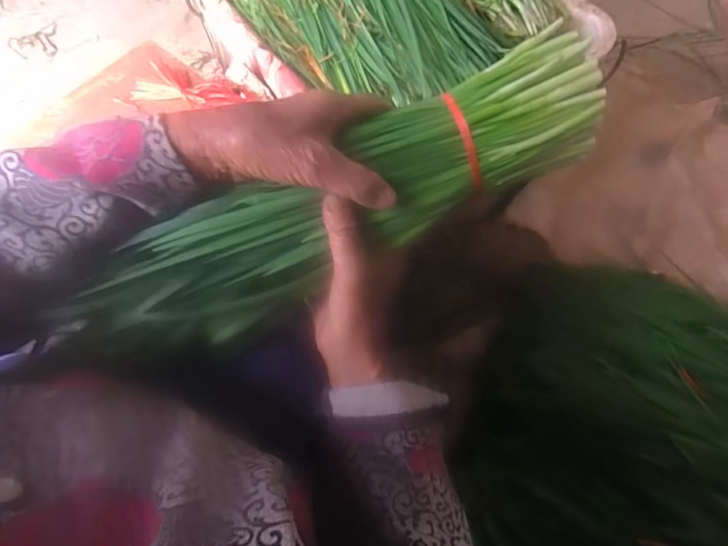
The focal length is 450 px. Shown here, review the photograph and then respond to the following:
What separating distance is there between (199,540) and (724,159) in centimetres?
125.2

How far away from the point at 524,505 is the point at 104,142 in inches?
24.83

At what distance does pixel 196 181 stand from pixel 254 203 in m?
0.038

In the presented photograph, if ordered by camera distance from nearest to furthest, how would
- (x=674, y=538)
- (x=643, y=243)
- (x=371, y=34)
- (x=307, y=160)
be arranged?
(x=307, y=160) → (x=674, y=538) → (x=371, y=34) → (x=643, y=243)

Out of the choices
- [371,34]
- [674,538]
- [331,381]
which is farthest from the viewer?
[371,34]

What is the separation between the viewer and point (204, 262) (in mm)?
329

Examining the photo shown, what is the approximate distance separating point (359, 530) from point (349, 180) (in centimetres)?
23.3

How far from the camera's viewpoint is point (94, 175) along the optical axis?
0.933 feet

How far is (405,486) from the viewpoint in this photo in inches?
12.07

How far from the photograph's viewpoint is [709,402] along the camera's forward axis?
598mm

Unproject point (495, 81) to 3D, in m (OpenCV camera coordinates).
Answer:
(0.093, -0.135, 0.312)

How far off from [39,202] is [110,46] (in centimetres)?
145.8

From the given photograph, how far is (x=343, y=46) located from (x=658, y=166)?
0.746m

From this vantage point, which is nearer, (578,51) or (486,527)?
(578,51)

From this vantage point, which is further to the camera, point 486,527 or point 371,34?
point 371,34

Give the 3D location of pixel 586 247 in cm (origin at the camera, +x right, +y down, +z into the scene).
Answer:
(45.4, -5.2, 88.3)

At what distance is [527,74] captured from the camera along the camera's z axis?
30.7 centimetres

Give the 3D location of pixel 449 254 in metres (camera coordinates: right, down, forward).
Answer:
(0.187, -0.041, 0.959)

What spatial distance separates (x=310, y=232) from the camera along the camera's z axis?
329 millimetres

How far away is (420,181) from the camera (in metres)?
0.318

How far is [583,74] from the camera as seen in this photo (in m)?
0.303

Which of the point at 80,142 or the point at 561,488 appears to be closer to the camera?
the point at 80,142

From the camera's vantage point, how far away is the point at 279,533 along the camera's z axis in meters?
0.195
